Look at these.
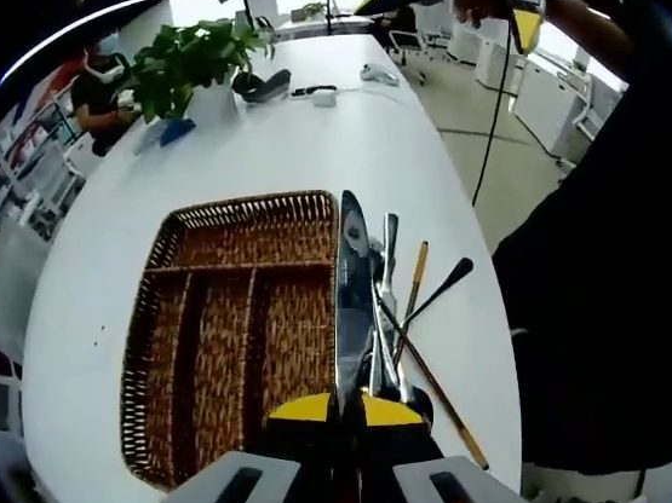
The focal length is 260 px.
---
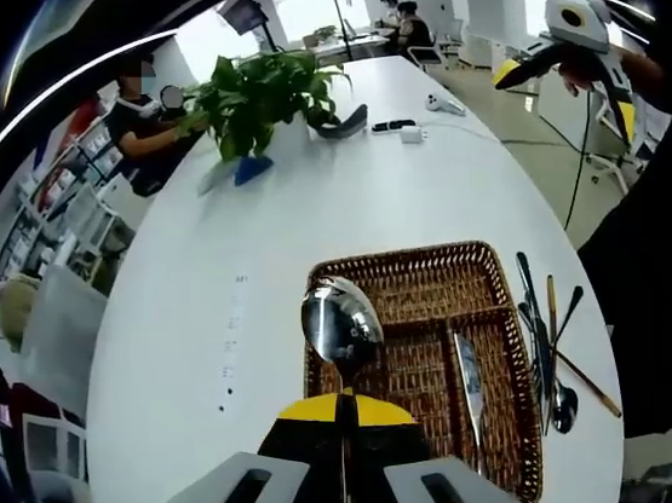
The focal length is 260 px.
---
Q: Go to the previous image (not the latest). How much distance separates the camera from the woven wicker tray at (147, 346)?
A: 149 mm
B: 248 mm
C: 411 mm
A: B
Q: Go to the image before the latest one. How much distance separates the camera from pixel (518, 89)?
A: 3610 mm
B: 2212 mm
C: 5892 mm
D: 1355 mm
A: B
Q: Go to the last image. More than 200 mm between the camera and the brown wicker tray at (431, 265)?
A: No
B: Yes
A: B
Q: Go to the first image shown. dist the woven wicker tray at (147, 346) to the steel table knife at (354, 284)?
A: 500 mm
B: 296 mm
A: B
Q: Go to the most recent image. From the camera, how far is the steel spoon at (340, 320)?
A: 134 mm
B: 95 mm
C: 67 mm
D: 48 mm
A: A
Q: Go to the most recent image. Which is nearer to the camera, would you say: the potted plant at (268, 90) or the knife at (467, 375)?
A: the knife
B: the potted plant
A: A
